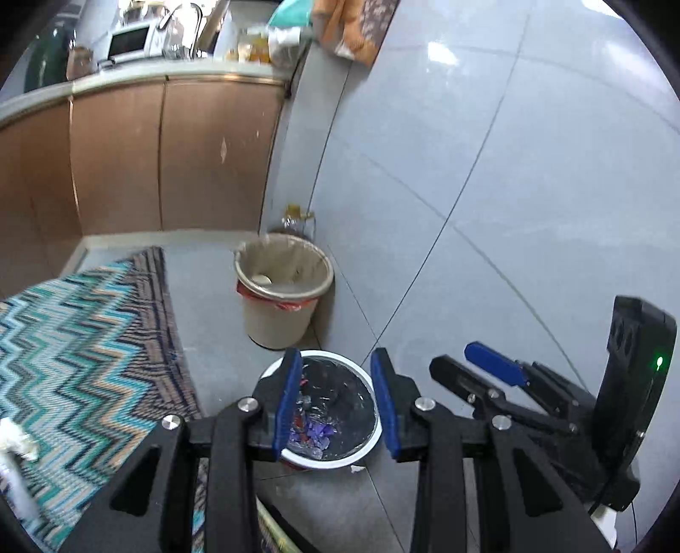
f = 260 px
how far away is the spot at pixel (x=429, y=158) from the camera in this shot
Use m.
Approximately 0.386 m.
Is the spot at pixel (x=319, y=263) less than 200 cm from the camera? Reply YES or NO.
YES
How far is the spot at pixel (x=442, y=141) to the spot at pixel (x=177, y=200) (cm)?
The distance is about 99.2 cm.
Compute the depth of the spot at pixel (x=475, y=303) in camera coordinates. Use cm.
Roughly 32.4 cm from the viewpoint.
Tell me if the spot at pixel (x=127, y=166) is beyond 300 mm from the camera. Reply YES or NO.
YES
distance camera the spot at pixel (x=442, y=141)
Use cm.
It's roughly 35.3 cm from the lens.
